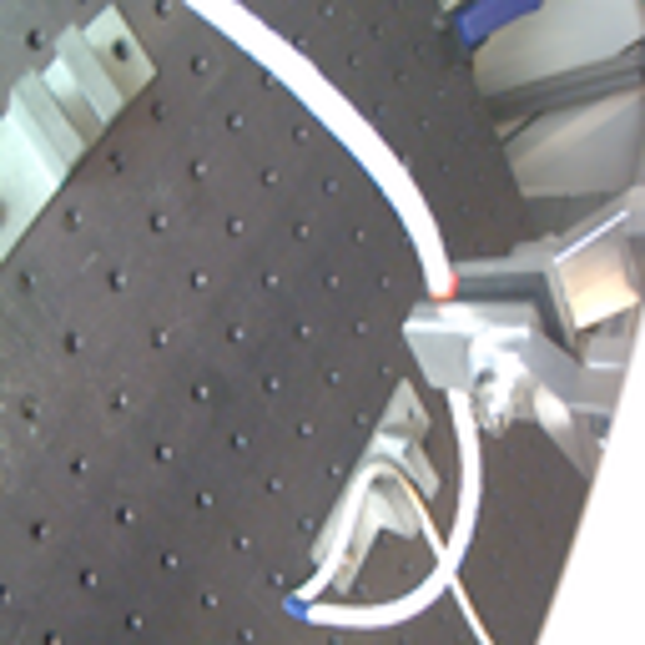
the point at [103, 103] depth estimate (mm) ... 168
camera-to-clip seen at [380, 506] distance (mm) ... 267
